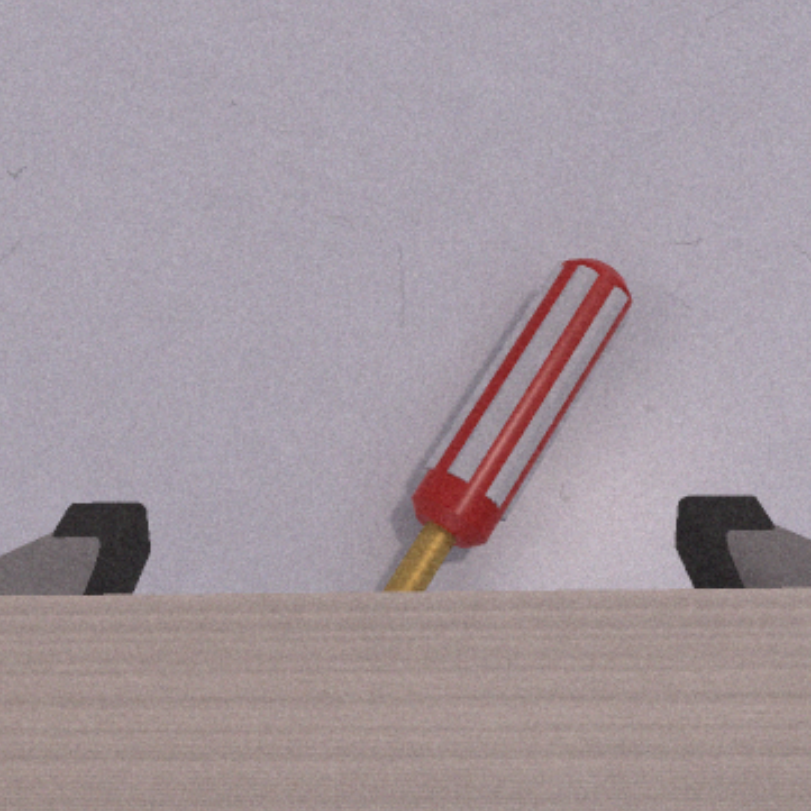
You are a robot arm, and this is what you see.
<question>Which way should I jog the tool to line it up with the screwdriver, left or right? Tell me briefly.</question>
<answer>Relative to the end effector, the screwdriver falls on the right.</answer>
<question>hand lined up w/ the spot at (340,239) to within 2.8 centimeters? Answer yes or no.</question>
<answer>Yes</answer>
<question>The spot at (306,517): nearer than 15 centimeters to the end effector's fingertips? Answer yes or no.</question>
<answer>Yes</answer>
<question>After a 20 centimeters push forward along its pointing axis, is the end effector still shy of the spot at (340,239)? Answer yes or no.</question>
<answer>No</answer>
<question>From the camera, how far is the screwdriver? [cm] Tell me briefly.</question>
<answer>Relative to the camera, the screwdriver sits at a depth of 23.8 centimeters.</answer>
